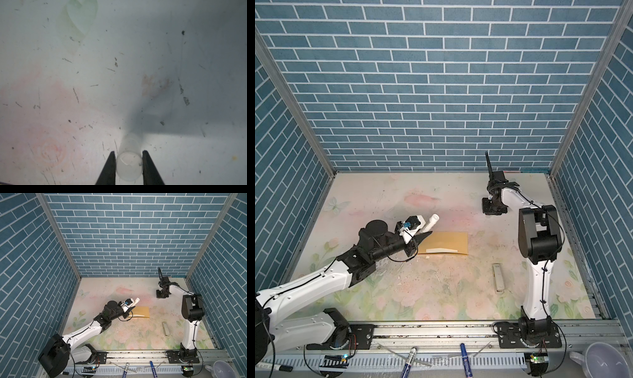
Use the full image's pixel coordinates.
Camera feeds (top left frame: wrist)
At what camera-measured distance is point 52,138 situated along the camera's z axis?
0.133 m

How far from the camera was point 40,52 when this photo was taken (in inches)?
4.91

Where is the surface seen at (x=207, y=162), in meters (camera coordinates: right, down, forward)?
(0.090, 0.071, 0.106)

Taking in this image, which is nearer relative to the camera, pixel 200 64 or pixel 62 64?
pixel 200 64

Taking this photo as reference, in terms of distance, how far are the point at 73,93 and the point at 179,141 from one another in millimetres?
128

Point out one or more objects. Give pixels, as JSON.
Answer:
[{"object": "translucent cap", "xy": [129, 166]}]

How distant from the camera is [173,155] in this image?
111mm

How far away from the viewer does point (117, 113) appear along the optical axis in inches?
4.58

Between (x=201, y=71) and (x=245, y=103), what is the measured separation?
51mm

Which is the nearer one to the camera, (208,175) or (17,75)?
(208,175)

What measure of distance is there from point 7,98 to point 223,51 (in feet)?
0.813

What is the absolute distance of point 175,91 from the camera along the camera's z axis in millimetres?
105

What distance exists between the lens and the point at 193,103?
0.337 ft

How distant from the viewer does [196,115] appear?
10.3 centimetres

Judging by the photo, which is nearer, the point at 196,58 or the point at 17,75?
the point at 196,58

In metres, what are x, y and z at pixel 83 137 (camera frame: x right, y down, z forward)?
(-0.048, 0.051, 0.126)

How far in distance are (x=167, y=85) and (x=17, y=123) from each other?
190 mm

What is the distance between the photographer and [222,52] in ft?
0.312
